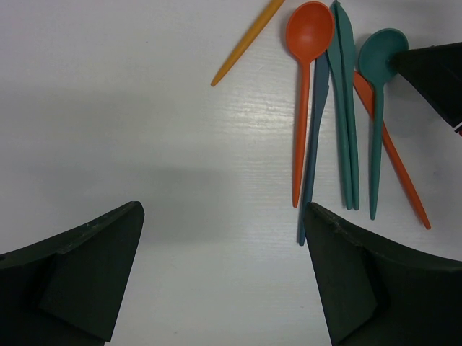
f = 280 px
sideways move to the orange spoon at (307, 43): Right by 69 mm
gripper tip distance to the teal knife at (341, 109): 168 mm
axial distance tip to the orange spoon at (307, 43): 155 mm
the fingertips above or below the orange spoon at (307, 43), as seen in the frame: Below
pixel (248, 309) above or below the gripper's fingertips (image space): Below
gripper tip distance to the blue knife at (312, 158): 140 mm
